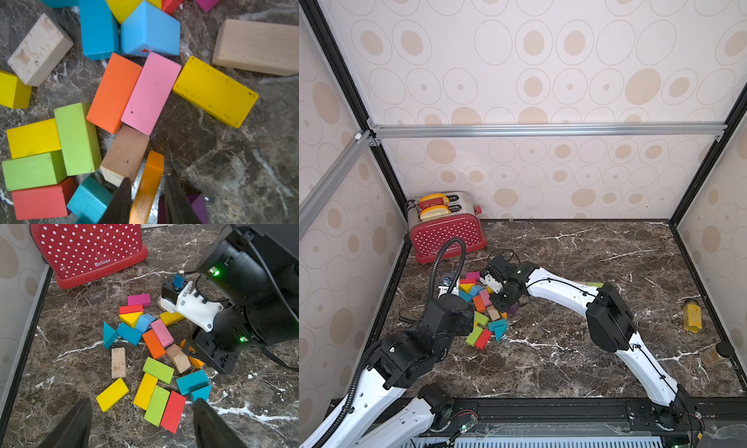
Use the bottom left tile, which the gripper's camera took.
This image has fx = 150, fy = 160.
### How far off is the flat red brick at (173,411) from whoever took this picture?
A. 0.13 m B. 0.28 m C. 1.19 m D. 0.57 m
B

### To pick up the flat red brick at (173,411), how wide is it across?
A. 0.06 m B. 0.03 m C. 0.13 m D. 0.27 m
B

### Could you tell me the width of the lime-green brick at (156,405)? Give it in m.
0.03 m

